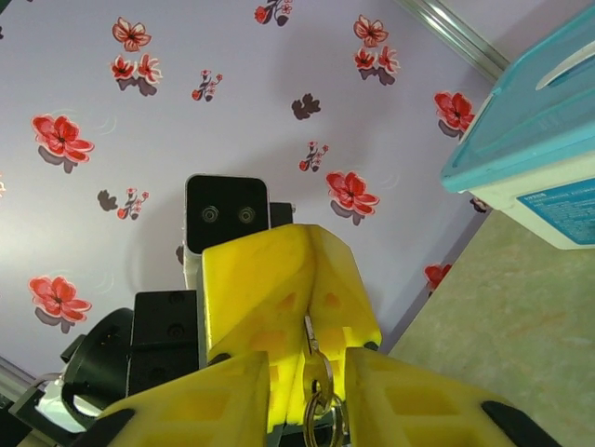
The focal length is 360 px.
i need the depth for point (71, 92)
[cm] The camera is 66.9 cm from point (71, 92).
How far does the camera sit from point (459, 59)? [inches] Looks like 29.1 in.
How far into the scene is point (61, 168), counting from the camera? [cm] 67.0 cm.
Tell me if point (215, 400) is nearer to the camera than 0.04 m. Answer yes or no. No
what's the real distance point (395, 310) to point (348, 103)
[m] My estimate is 0.428 m.
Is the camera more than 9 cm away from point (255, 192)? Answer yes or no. Yes
